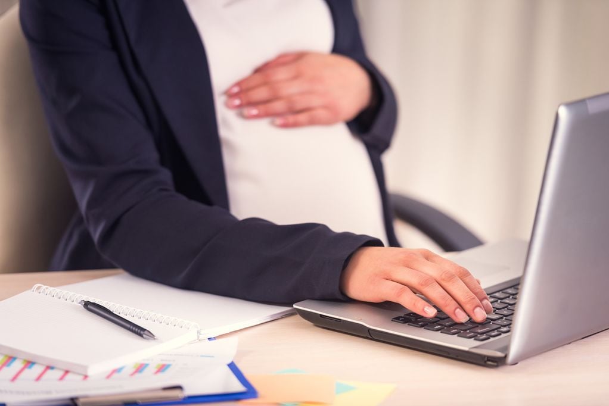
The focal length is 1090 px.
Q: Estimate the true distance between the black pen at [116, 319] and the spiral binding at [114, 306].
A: approximately 4.2 centimeters
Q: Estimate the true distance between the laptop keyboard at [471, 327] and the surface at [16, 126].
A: approximately 63.8 centimeters
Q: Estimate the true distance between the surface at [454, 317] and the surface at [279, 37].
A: approximately 55.8 centimeters
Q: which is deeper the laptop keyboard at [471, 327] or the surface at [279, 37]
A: the surface at [279, 37]
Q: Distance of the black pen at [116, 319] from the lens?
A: approximately 93.0 centimeters
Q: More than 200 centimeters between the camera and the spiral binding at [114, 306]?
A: no
